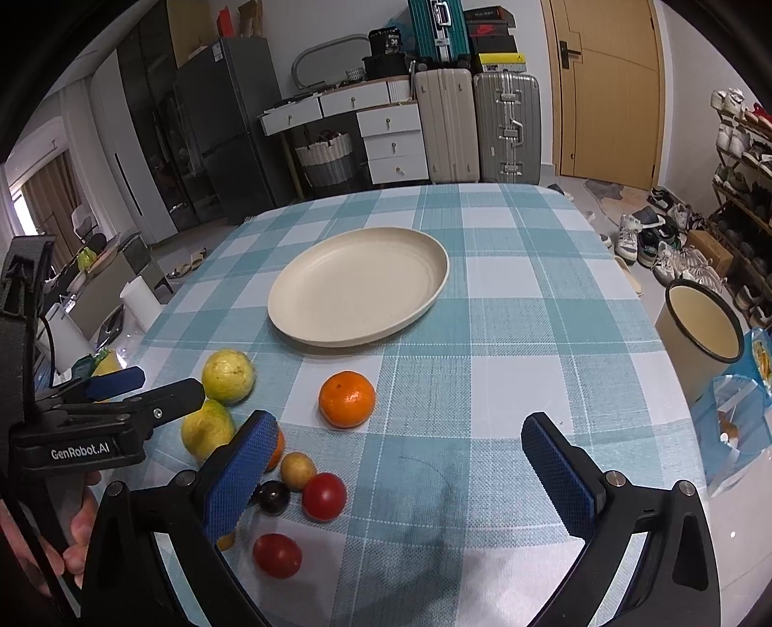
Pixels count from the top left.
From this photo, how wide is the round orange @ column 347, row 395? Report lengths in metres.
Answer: Maybe 0.039 m.
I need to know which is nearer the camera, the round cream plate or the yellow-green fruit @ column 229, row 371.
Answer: Going with the yellow-green fruit.
